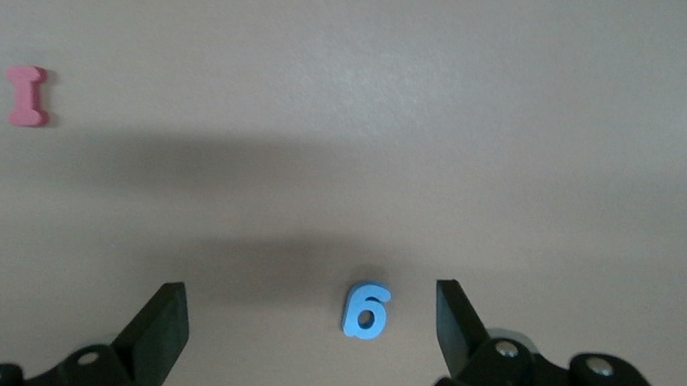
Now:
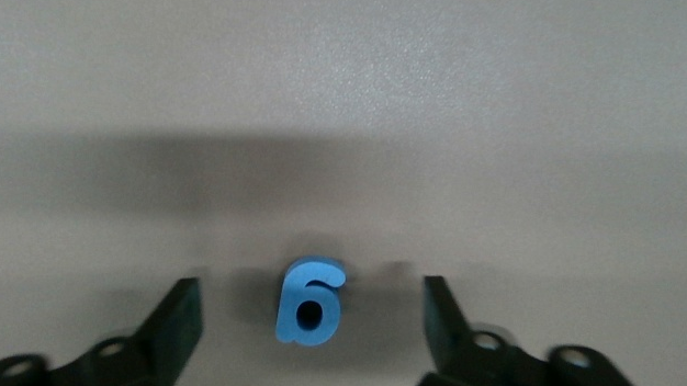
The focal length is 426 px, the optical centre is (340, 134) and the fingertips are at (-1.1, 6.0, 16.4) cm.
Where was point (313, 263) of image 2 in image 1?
[370, 286]
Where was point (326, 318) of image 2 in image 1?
[377, 321]
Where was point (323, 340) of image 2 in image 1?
[373, 335]
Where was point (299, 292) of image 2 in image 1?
[360, 304]
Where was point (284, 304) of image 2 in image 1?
[351, 311]
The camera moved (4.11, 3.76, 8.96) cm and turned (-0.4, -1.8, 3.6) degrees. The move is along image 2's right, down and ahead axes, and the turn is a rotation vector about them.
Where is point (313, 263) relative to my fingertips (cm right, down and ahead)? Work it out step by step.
Same point in image 1: (370, 286)
Lens distortion: small
Without the rotation = (370, 286) rotated by (0.4, 1.8, -3.6) degrees = (393, 281)
Parallax in x = 393 - 313 = 80 px
Pixels from centre = 393 - 340 = 53 px
Depth = (focal length · move right - pixels from centre · move ahead) / parallax = (426 · 4.11 - 53 · 8.96) / 80 = (1750.86 - 474.88) / 80 = 1275.98 / 80 = 15.9 cm
Right of the camera = (x - centre x) · depth / focal length = (313 - 340) · 15.9 / 426 = -1.0 cm
Down from the camera = (y - centre y) · depth / focal length = (263 - 134) · 15.9 / 426 = 4.8 cm
From the fingertips = (right, down, depth) - fingertips = (-1.0, 4.8, 15.9) - (-1.1, 6.0, 16.4) = (0.1, -1.2, -0.5) cm
Between the fingers? maybe
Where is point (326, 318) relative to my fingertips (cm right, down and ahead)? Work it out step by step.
Same point in image 1: (377, 321)
Lens distortion: small
Without the rotation = (377, 321) rotated by (0.4, 1.8, -3.6) degrees = (402, 315)
Parallax in x = 402 - 326 = 76 px
Pixels from centre = 402 - 340 = 62 px
Depth = (focal length · move right - pixels from centre · move ahead) / parallax = (426 · 4.11 - 62 · 8.96) / 76 = (1750.86 - 555.52) / 76 = 1195.34 / 76 = 15.7 cm
Right of the camera = (x - centre x) · depth / focal length = (326 - 340) · 15.7 / 426 = -0.5 cm
Down from the camera = (y - centre y) · depth / focal length = (318 - 134) · 15.7 / 426 = 6.8 cm
From the fingertips = (right, down, depth) - fingertips = (-0.5, 6.8, 15.7) - (-1.1, 6.0, 16.4) = (0.6, 0.8, -0.7) cm
Between the fingers? yes
